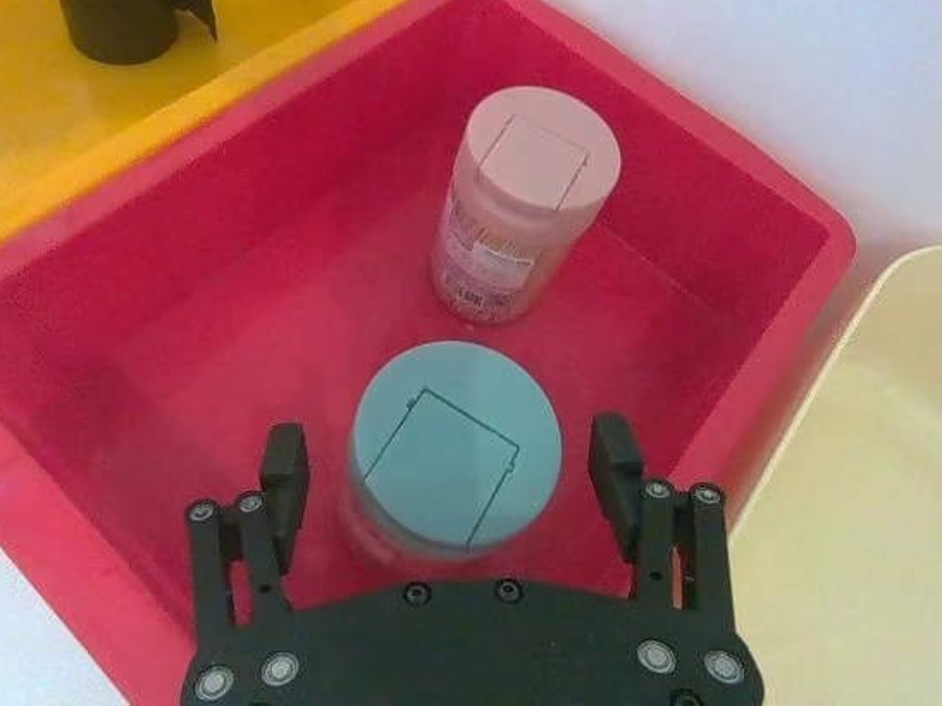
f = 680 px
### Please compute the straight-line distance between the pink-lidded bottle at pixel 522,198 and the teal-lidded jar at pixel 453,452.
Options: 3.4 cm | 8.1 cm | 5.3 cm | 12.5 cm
8.1 cm

